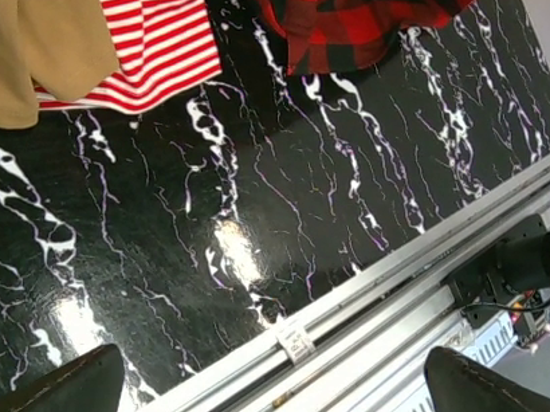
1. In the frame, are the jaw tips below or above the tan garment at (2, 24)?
below
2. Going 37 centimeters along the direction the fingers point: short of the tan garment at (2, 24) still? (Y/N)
N
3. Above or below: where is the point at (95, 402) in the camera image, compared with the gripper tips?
below
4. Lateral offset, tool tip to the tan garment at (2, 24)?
0.158 meters to the left
